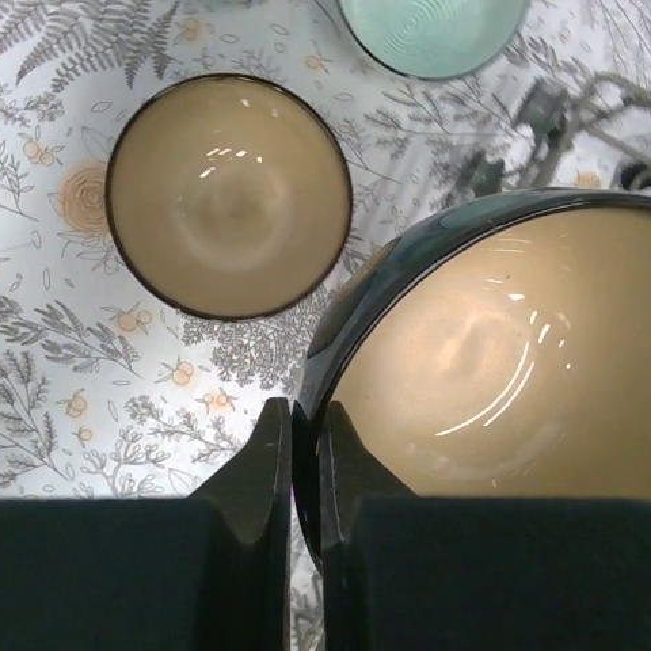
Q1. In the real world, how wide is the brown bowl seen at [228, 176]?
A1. Maybe 12 cm.

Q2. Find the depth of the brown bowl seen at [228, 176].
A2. About 34 cm from the camera.

